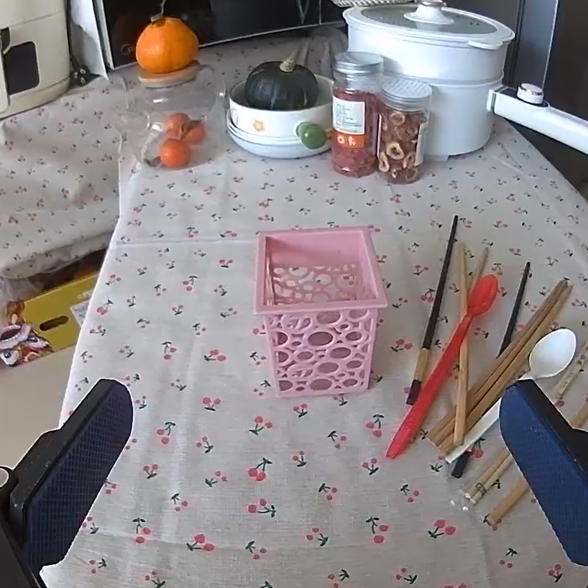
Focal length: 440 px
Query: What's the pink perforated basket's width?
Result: 7.1cm
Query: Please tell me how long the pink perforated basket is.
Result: 11.9cm
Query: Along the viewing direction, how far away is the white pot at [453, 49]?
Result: 46.3cm
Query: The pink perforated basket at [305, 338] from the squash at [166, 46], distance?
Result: 41.3cm
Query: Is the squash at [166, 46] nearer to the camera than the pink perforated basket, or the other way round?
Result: the pink perforated basket
